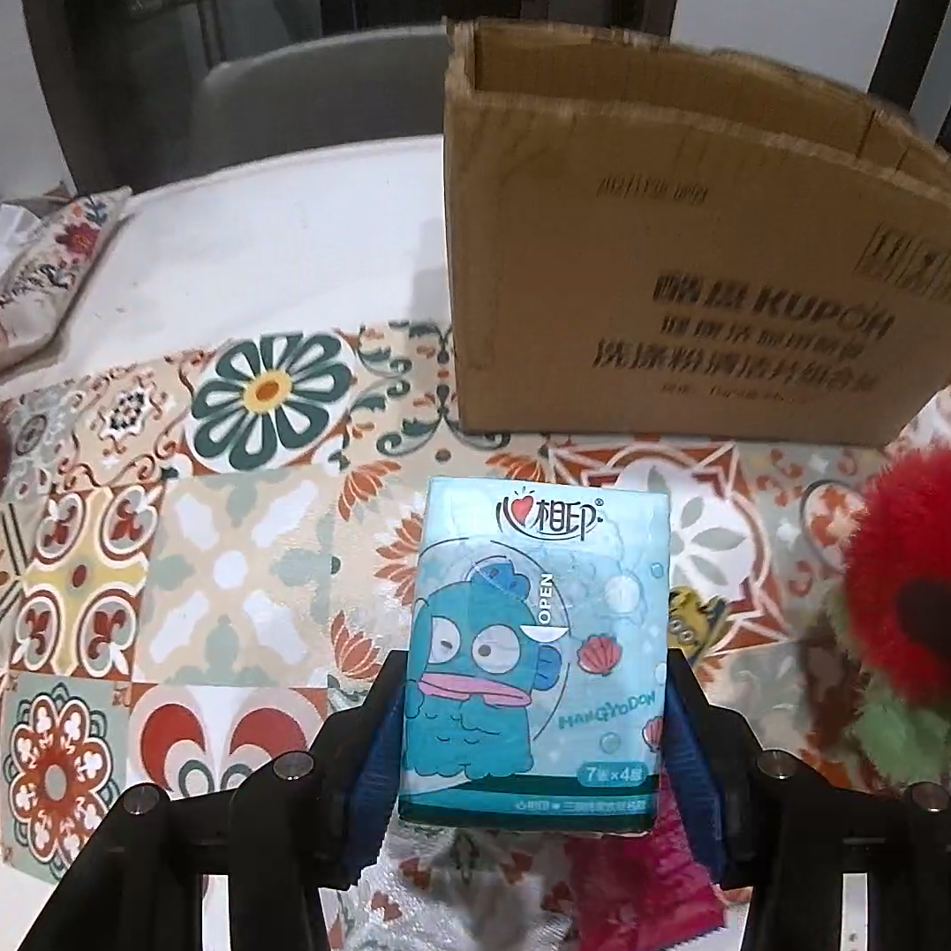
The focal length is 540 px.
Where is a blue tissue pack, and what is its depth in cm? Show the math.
Pixel: (536, 649)
Edge pixels: (407, 648), (664, 667)
Span in the image = sqrt((664 - 407)^2 + (667 - 648)^2) = 258 px
Actual span ≈ 5.0 cm
Distance from the camera = focal length * actual span / span in the image = 540 * 5.0 / 258 = 10.5 cm
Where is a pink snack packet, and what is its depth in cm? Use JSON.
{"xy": [642, 886], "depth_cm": 13.6}
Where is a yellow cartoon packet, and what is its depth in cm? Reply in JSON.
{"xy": [695, 623], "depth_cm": 17.6}
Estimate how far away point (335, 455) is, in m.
0.233
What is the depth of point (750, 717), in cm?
18.8
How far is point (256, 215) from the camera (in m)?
0.341
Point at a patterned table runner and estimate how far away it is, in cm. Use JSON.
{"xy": [230, 561], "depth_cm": 20.5}
